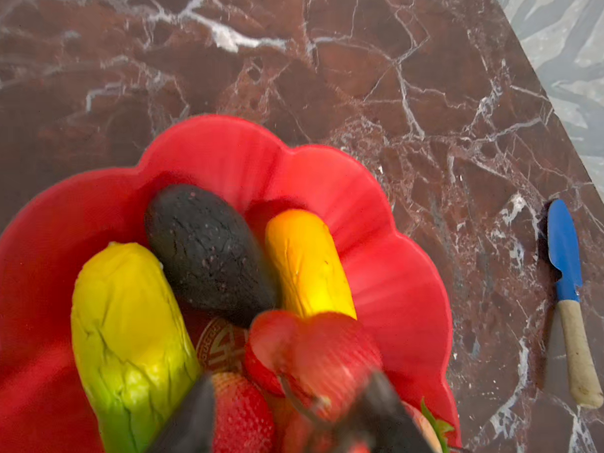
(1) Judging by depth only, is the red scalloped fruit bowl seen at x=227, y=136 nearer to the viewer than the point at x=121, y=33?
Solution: yep
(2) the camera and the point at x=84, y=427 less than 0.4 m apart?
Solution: yep
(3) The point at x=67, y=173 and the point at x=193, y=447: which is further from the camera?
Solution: the point at x=67, y=173
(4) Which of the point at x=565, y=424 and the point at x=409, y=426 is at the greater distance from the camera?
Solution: the point at x=565, y=424
